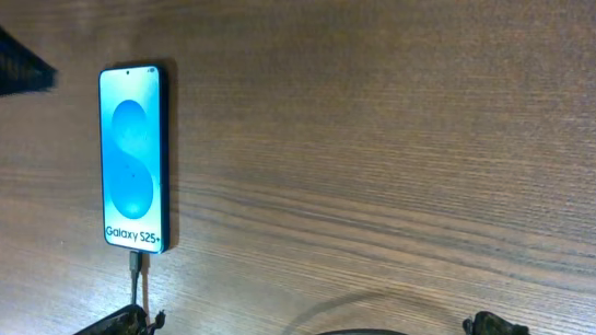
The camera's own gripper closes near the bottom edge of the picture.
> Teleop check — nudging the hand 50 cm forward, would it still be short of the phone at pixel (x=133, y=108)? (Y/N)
N.
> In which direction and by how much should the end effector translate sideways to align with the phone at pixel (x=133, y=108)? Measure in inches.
Roughly 6.0 in left.
